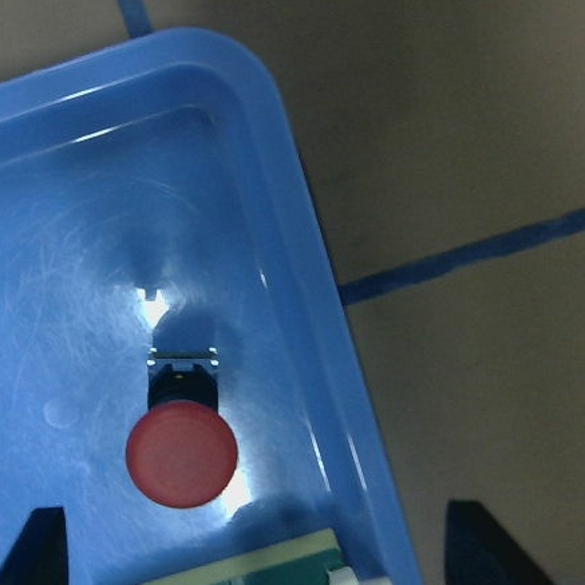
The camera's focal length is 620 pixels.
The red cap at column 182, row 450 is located 5 cm from the end effector's fingertips.
